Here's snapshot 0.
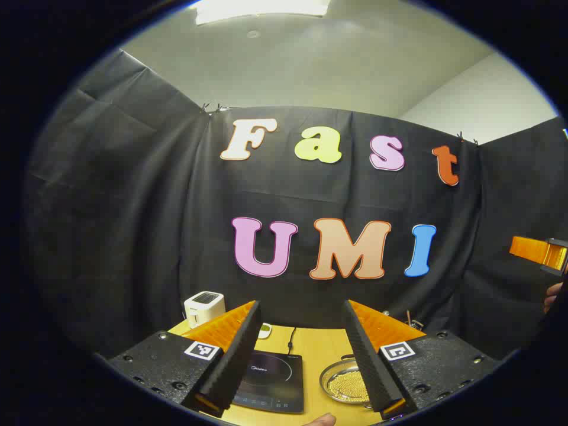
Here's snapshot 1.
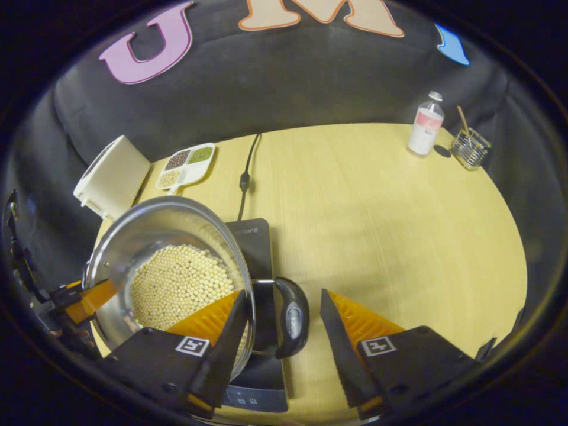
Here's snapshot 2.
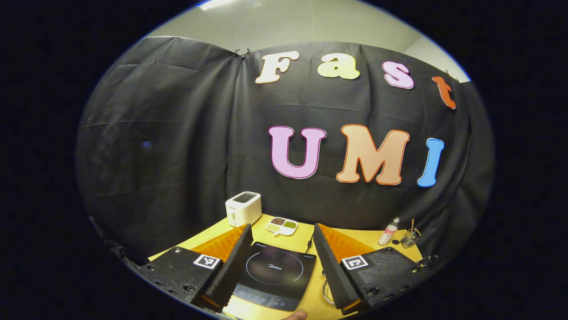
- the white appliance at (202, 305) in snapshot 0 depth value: 0.626 m
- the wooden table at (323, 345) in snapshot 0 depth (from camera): 0.604 m
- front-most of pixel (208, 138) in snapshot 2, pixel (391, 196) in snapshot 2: Pixel (391, 196) in snapshot 2
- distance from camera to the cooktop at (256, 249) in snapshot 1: 0.221 m
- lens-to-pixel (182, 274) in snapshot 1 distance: 0.202 m
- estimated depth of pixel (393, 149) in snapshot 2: 0.517 m
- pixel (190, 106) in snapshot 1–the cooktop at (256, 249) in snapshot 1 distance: 0.407 m
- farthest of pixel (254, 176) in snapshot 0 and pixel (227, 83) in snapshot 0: Pixel (227, 83) in snapshot 0
